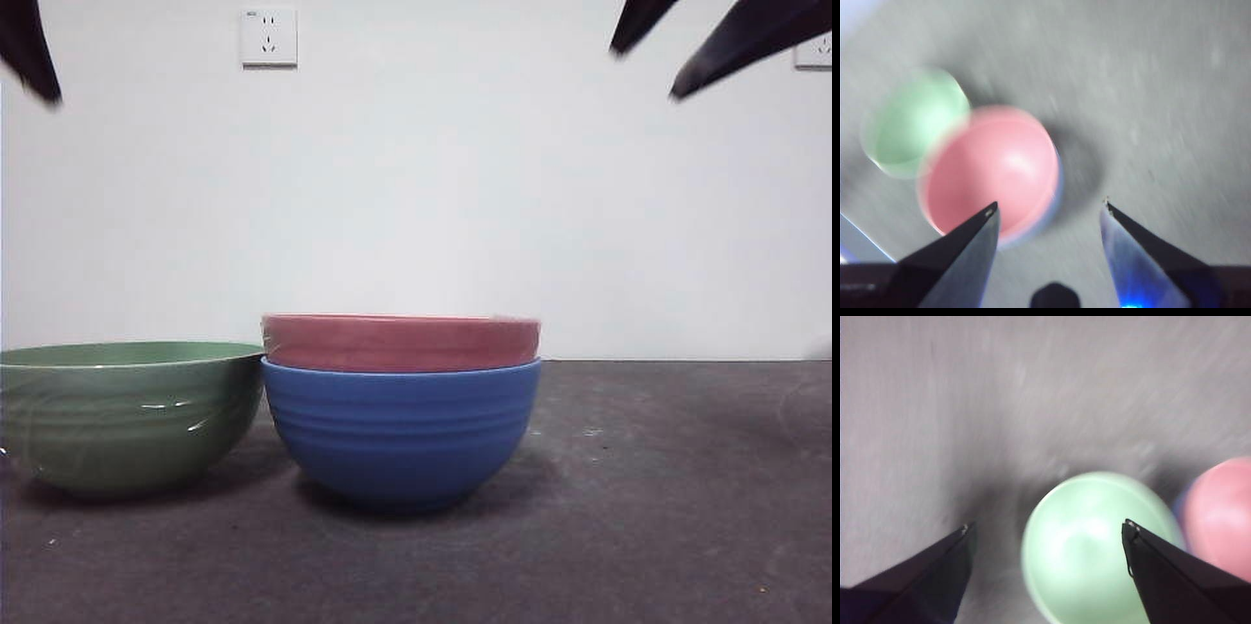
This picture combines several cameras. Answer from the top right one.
Advance the TCP 400 mm along its approach direction: would it remain short of the green bowl near (914, 122)? Return a boolean.
Answer: False
Still short of the red bowl near (994, 170) after the jaws advance 600 mm straight ahead? Return a boolean.
Answer: False
The green bowl near (914, 122) — left of the gripper or not? Return a boolean.
Answer: True
how much left or right till im lined up with the red bowl near (994, 170)
Answer: For the red bowl near (994, 170): 75 mm to the left.
